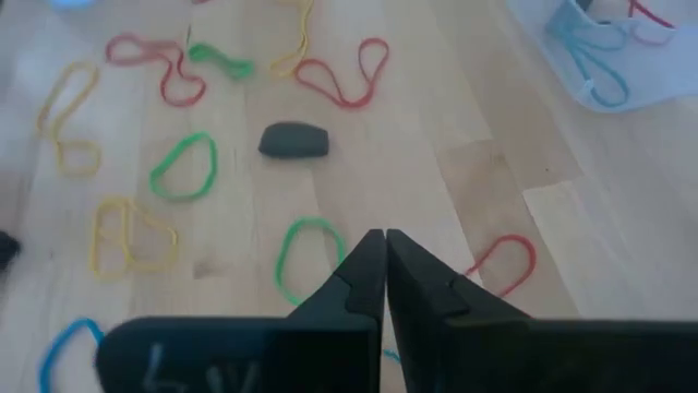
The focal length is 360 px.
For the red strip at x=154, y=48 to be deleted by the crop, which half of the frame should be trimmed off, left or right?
left
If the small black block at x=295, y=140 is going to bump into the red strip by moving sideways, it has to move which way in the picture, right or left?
left
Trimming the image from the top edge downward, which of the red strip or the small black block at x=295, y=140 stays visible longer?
the small black block
